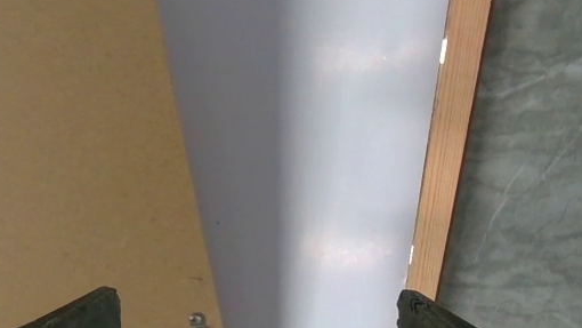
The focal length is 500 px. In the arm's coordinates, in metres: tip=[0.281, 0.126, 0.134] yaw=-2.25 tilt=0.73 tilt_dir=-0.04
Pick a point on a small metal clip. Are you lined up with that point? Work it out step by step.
Small metal clip: at (197, 319)
Where the gripper would land if it went straight down: (380, 208)
Offset right in the picture ≈ -0.072 m
Offset up in the picture ≈ -0.053 m
Picture right, in the arm's axes = (cos(yaw), sin(yaw)) = (cos(-2.25), sin(-2.25)) = (-0.628, -0.778)
Picture up, in the arm's axes = (-sin(yaw), cos(yaw)) = (0.778, -0.628)
Move = offset right × picture right + offset up × picture up = -0.072 × (-0.628, -0.778) + (-0.053) × (0.778, -0.628) = (0.004, 0.089) m
New position = tip + move = (0.281, 0.126) + (0.004, 0.089) = (0.285, 0.215) m
Distance to move = √(0.004² + 0.089²) = 0.089 m
Lined up (within 0.02 m)? 0.089 ≥ 0.02, so no
